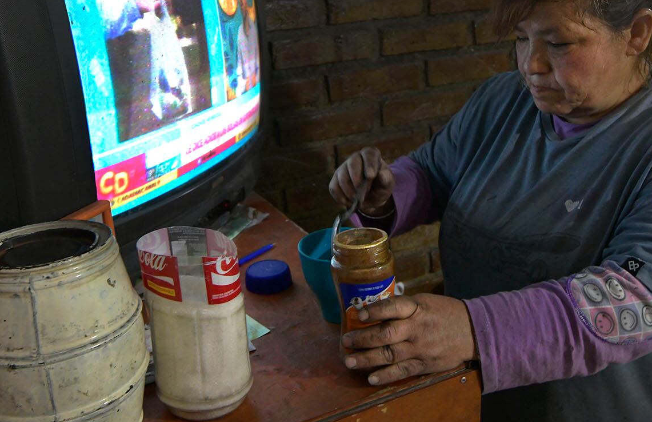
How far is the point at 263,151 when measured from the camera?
1653 mm

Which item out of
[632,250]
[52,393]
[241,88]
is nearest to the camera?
[52,393]

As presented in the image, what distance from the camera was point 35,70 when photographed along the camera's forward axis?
2.26 ft

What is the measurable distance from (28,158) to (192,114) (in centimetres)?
34

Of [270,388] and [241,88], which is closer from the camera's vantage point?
[270,388]

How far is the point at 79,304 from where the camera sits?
0.56 meters

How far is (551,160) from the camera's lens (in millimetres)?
1067

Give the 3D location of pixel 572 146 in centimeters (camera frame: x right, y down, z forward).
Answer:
(41, -11, 104)

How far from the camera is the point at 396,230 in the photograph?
1290mm

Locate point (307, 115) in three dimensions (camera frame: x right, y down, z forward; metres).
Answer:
(-0.05, -0.26, 1.68)

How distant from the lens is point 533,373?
0.79 meters

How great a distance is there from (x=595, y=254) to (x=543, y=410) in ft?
0.92

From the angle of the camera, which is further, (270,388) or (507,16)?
(507,16)

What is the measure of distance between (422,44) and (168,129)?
3.45 feet

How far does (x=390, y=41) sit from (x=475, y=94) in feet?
1.57

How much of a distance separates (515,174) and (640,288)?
0.37 meters

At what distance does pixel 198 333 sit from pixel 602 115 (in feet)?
2.48

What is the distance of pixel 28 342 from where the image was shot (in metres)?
0.55

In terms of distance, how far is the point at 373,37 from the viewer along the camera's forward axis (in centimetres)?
171

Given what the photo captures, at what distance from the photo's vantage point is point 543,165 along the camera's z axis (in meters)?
1.08

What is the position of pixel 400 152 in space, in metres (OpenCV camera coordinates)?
(0.22, -0.18, 1.85)

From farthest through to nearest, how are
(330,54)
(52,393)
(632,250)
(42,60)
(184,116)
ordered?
(330,54) > (184,116) > (632,250) > (42,60) > (52,393)

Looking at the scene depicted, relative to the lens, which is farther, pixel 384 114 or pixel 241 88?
pixel 384 114
